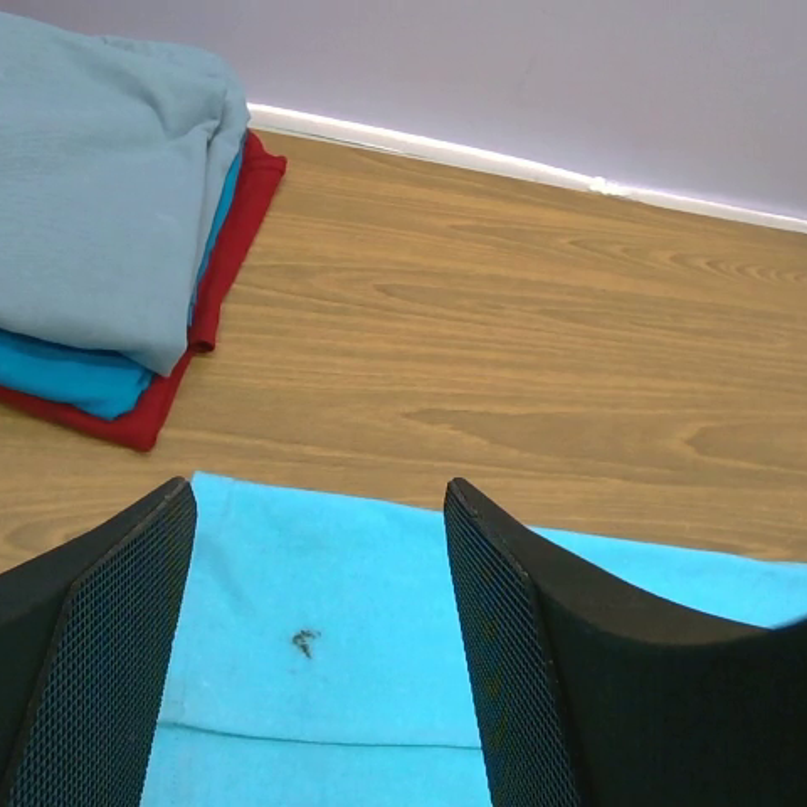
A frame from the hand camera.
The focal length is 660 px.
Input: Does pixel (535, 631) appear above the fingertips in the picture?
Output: no
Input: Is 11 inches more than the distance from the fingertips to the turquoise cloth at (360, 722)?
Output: yes
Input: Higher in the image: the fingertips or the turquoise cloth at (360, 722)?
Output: the fingertips
